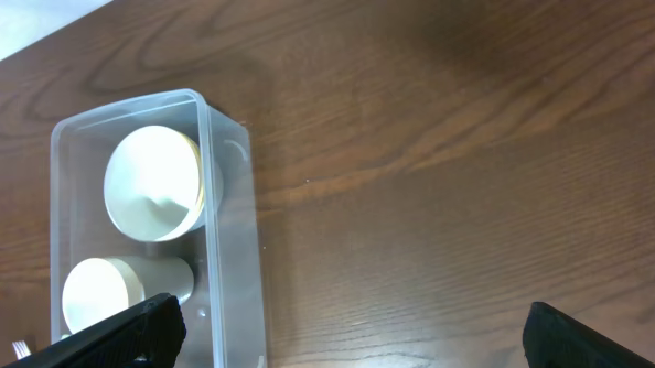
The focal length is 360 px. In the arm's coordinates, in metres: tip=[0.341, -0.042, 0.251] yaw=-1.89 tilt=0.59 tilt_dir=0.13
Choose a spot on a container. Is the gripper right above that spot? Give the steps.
Container: pixel (221, 365)
Going straight down, the gripper lands at: (425, 259)
Error right in the image ≈ -0.159 m
Error up in the image ≈ -0.085 m
Image right, in the arm's axes = (cos(yaw), sin(yaw)) = (cos(-1.89), sin(-1.89)) = (-0.314, -0.949)
Image up, in the arm's axes = (-sin(yaw), cos(yaw)) = (0.949, -0.314)
Move = error right × image right + error up × image up = -0.159 × (-0.314, -0.949) + (-0.085) × (0.949, -0.314) = (-0.031, 0.178) m
Target = tip + move = (0.341, -0.042) + (-0.031, 0.178) = (0.310, 0.136) m
Length of the move = √((-0.031)² + 0.178²) = 0.181 m
Lined up (within 0.02 m)? 0.181 ≥ 0.02, so no
